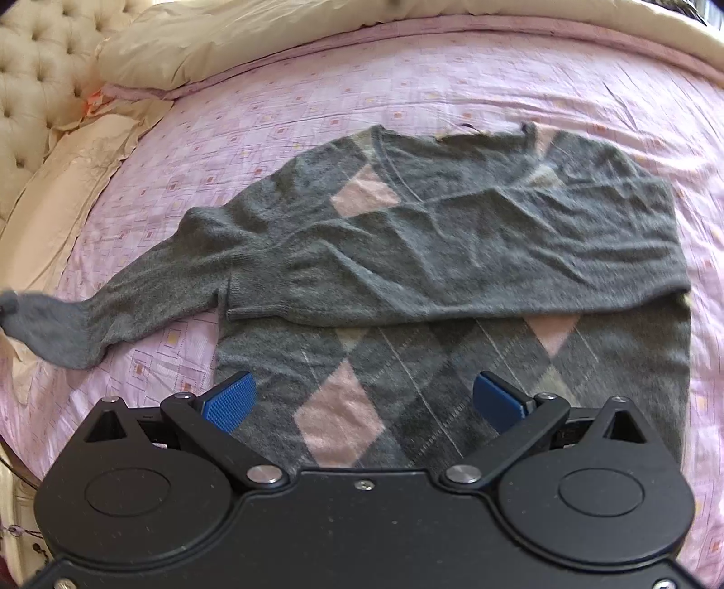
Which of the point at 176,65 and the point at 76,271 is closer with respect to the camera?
the point at 76,271

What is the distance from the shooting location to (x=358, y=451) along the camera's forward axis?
0.683 feet

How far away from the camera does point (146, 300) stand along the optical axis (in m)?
0.319

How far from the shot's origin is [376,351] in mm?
236

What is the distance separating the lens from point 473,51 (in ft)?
1.330

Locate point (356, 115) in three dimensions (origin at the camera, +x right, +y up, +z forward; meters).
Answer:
(-0.013, 0.223, 0.374)

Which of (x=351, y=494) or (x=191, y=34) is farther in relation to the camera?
(x=191, y=34)

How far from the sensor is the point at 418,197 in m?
0.288

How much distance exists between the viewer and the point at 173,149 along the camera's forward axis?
480 mm

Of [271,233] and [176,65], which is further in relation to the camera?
[176,65]

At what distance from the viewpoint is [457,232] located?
10.29 inches

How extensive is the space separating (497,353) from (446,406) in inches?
1.95

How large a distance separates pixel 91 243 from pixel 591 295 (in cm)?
69.3

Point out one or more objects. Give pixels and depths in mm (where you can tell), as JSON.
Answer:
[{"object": "grey sweater", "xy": [452, 253], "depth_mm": 254}, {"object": "pink bedspread", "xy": [316, 104], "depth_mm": 412}, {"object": "tufted cream headboard", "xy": [32, 76]}]

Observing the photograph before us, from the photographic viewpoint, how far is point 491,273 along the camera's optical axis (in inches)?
9.36

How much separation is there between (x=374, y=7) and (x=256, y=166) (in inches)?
15.65

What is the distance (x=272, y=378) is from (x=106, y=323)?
0.263m

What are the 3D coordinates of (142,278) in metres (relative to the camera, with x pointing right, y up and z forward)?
(-0.263, 0.022, 0.333)
